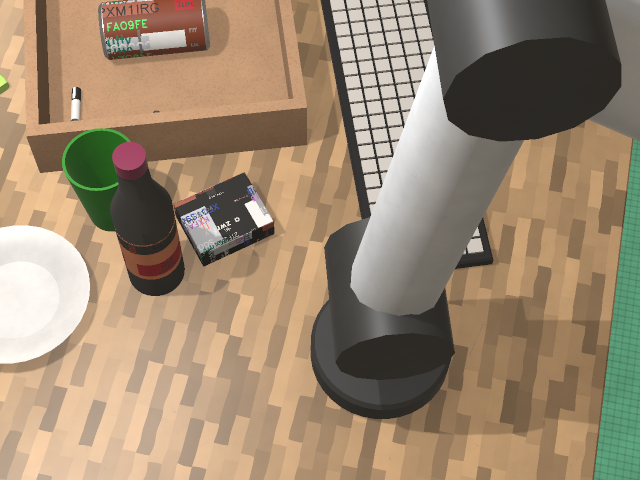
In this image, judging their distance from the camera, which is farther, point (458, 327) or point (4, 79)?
point (4, 79)

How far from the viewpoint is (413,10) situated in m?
1.42

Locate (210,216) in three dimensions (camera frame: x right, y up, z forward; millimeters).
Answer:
(-117, 25, 1275)

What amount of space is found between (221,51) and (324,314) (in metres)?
0.38

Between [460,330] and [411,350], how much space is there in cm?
18.4

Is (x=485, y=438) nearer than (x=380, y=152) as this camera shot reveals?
Yes

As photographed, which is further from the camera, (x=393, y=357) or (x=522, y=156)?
(x=522, y=156)

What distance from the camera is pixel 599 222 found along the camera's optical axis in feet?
4.30

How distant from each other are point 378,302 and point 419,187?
7.38 inches

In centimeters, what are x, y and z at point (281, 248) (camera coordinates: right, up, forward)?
(-4.2, -0.9, 129.0)

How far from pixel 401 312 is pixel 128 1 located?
0.55m

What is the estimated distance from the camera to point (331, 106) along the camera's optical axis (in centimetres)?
137.8

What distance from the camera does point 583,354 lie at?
4.058 ft

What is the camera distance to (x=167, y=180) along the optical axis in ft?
4.36

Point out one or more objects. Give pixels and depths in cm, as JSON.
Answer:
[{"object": "battery", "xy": [75, 104], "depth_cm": 135.8}, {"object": "cup", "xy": [94, 172], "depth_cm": 128.1}]

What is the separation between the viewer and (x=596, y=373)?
1.23 metres

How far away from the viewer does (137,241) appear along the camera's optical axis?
3.783ft

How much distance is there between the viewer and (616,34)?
738 millimetres
